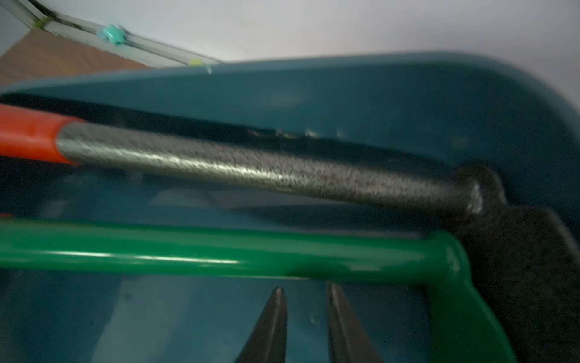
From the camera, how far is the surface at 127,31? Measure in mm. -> The depth is 274 millimetres.
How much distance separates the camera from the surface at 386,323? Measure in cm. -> About 12.3 centimetres.
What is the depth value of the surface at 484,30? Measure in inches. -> Estimated at 4.1 inches.
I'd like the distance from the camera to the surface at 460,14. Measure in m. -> I'd say 0.104 metres.
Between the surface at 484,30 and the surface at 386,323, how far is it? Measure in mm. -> 160 millimetres or so.
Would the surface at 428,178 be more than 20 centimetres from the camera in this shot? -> No.
